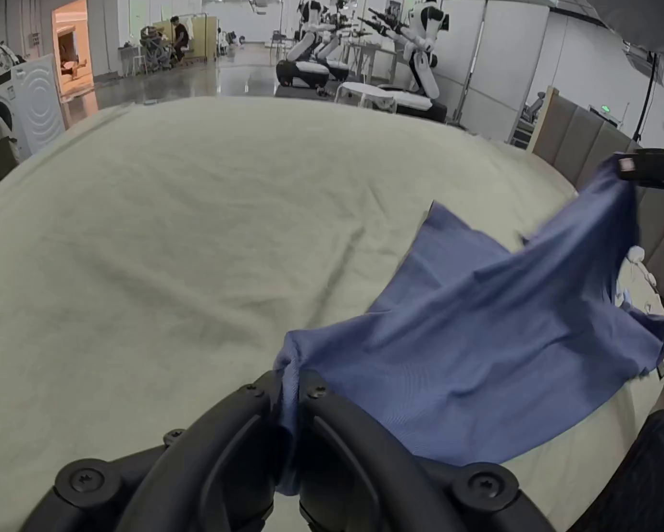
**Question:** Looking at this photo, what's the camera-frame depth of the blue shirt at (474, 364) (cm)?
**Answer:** around 19.4 centimetres

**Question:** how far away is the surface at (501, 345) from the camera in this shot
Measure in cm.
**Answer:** around 20.7 centimetres

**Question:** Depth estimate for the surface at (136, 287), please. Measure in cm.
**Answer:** around 21.8 centimetres

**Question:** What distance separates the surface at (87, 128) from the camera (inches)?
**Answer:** around 20.2 inches

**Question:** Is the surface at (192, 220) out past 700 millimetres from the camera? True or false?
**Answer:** false

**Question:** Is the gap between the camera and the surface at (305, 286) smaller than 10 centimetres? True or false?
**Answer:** false

